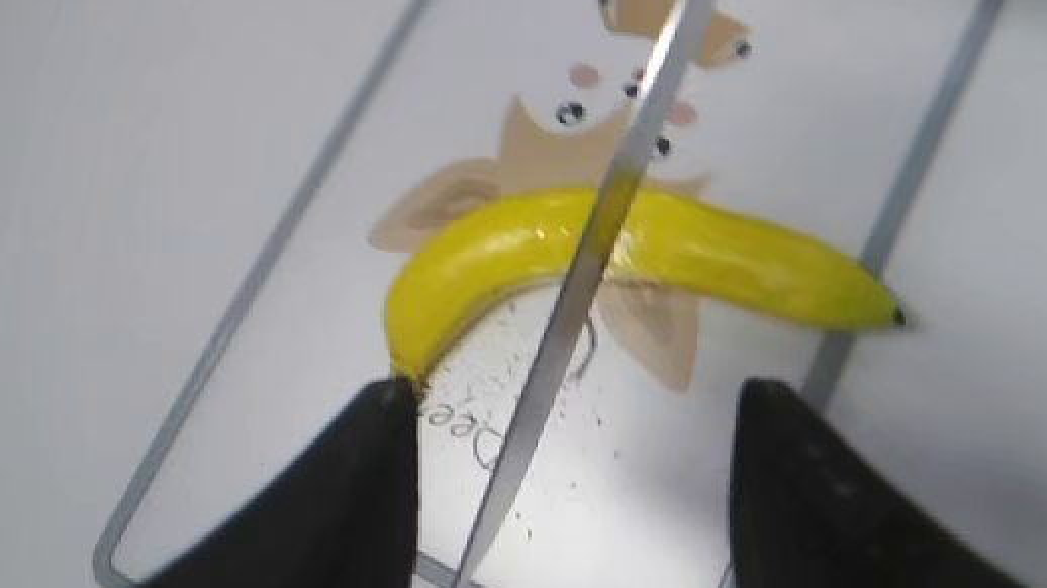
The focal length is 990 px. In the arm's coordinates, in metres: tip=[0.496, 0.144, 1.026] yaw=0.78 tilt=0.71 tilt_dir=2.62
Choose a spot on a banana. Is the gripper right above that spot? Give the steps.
Banana: pixel (752, 265)
Spot straight below the gripper: (721, 504)
Error right in the image ≈ 0.017 m
Error up in the image ≈ 0.081 m
Image right, in the arm's axes = (cos(yaw), sin(yaw)) = (cos(0.78), sin(0.78)) = (0.711, 0.703)
Image up, in the arm's axes = (-sin(yaw), cos(yaw)) = (-0.703, 0.711)
Move = error right · image right + error up · image up = 0.017 · (0.711, 0.703) + 0.081 · (-0.703, 0.711) = (-0.045, 0.070) m
Target = tip + move = (0.496, 0.144) + (-0.045, 0.070) = (0.451, 0.214) m
Length of the move = √((-0.045)² + 0.070²) = 0.083 m
Lined up (within 0.02 m)? 0.083 ≥ 0.02, so no
